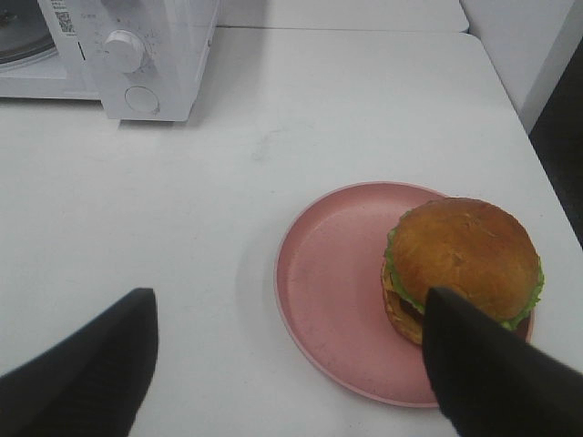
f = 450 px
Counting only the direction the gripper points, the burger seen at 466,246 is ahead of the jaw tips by 15.7 cm.
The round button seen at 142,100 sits 43.3 cm from the gripper's fingertips.
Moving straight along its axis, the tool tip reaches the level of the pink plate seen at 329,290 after 22.8 cm.
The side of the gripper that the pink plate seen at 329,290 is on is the right.
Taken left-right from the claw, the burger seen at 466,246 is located 11.4 cm right.
